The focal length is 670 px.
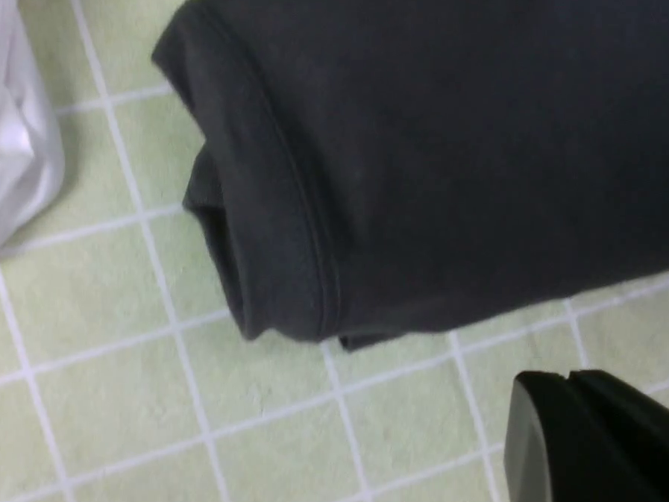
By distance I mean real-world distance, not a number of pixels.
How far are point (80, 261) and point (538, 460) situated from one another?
0.537ft

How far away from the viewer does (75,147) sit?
0.214 m

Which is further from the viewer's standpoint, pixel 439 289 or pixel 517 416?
pixel 439 289

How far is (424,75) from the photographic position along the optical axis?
20.1cm

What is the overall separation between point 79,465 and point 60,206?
8.5cm

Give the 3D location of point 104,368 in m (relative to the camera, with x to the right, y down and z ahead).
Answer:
(-0.076, 0.039, 0.218)

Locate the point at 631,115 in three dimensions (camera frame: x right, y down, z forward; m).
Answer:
(0.095, -0.044, 0.224)

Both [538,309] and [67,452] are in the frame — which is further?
[538,309]

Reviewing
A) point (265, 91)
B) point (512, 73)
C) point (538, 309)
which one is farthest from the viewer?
point (538, 309)

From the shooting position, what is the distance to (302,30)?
19.4 centimetres

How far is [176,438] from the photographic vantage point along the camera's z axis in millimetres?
225

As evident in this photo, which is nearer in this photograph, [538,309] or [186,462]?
[186,462]

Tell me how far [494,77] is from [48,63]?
0.460 feet

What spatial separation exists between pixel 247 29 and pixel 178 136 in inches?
1.89

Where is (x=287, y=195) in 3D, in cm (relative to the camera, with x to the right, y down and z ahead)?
(-1.3, -1.5, 17.9)

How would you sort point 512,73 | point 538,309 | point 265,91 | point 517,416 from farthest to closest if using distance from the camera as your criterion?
point 538,309 → point 512,73 → point 265,91 → point 517,416

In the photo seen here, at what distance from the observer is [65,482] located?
0.706 feet

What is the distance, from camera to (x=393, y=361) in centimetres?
24.5

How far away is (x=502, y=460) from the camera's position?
25.8 cm

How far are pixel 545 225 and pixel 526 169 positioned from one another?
0.018 metres

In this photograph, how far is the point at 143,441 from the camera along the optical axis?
0.728 ft

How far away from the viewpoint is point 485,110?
207 mm

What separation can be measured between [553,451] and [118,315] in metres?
0.161
